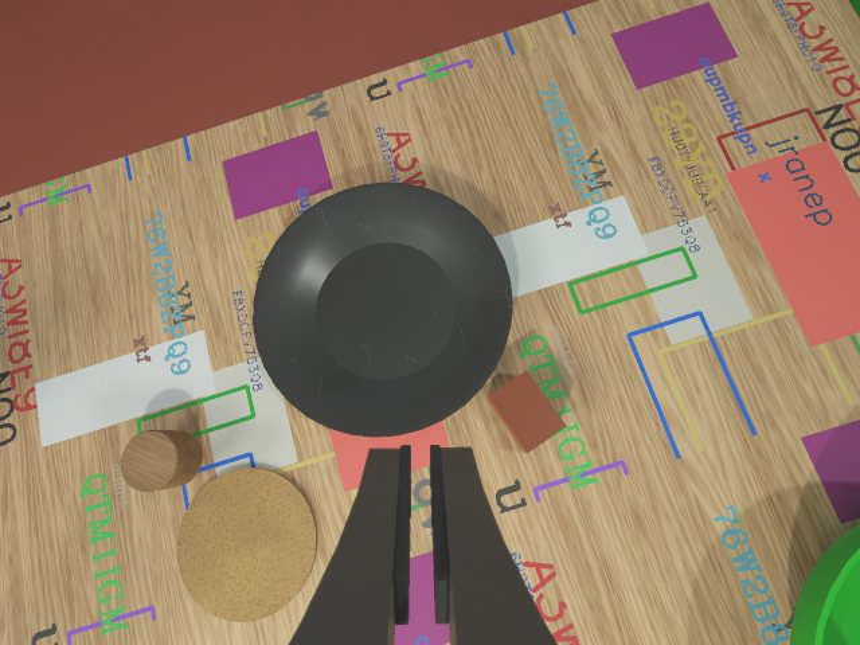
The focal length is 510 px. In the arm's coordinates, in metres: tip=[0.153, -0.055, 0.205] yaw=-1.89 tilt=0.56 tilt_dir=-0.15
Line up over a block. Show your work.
Block: at (526, 411)
Where the gripper would land: (458, 445)
Offset right in the image ≈ 0.041 m
Offset up in the image ≈ 0.019 m
Image right, in the arm's axes = (cos(yaw), sin(yaw)) = (cos(-1.89), sin(-1.89)) = (-0.314, -0.949)
Image up, in the arm's axes = (-sin(yaw), cos(yaw)) = (0.949, -0.314)
Move = offset right × image right + offset up × image up = 0.041 × (-0.314, -0.949) + 0.019 × (0.949, -0.314) = (0.005, -0.045) m
Goal = tip + move = (0.153, -0.055) + (0.005, -0.045) = (0.158, -0.100) m
Distance to move = √(0.005² + (-0.045)²) = 0.045 m
Lined up already (within 0.02 m)? 0.045 ≥ 0.02, so no
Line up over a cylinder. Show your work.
Cylinder: at (160, 460)
Where the gripper would land: (458, 445)
Offset right in the image ≈ -0.182 m
Offset up in the image ≈ -0.006 m
Image right, in the arm's axes = (cos(yaw), sin(yaw)) = (cos(-1.89), sin(-1.89)) = (-0.314, -0.949)
Image up, in the arm's axes = (-sin(yaw), cos(yaw)) = (0.949, -0.314)
Move = offset right × image right + offset up × image up = -0.182 × (-0.314, -0.949) + (-0.006) × (0.949, -0.314) = (0.051, 0.175) m
Goal = tip + move = (0.153, -0.055) + (0.051, 0.175) = (0.204, 0.120) m
Distance to move = √(0.051² + 0.175²) = 0.182 m
Lined up already (within 0.02 m)? 0.182 ≥ 0.02, so no
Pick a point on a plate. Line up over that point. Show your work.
Plate: at (382, 309)
Where the gripper would land: (458, 445)
Offset right in the image ≈ -0.050 m
Offset up in the image ≈ 0.090 m
Image right, in the arm's axes = (cos(yaw), sin(yaw)) = (cos(-1.89), sin(-1.89)) = (-0.314, -0.949)
Image up, in the arm's axes = (-sin(yaw), cos(yaw)) = (0.949, -0.314)
Move = offset right × image right + offset up × image up = -0.050 × (-0.314, -0.949) + 0.090 × (0.949, -0.314) = (0.101, 0.019) m
Goal = tip + move = (0.153, -0.055) + (0.101, 0.019) = (0.254, -0.036) m
Distance to move = √(0.101² + 0.019²) = 0.103 m
Lined up already (within 0.02 m)? 0.103 ≥ 0.02, so no
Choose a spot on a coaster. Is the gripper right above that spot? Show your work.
Coaster: at (246, 544)
Where the gripper would land: (458, 445)
Offset right in the image ≈ -0.136 m
Offset up in the image ≈ -0.060 m
Image right, in the arm's axes = (cos(yaw), sin(yaw)) = (cos(-1.89), sin(-1.89)) = (-0.314, -0.949)
Image up, in the arm's axes = (-sin(yaw), cos(yaw)) = (0.949, -0.314)
Move = offset right × image right + offset up × image up = -0.136 × (-0.314, -0.949) + (-0.060) × (0.949, -0.314) = (-0.014, 0.148) m
Goal = tip + move = (0.153, -0.055) + (-0.014, 0.148) = (0.139, 0.093) m
Distance to move = √((-0.014)² + 0.148²) = 0.149 m
Lined up (within 0.02 m)? 0.149 ≥ 0.02, so no
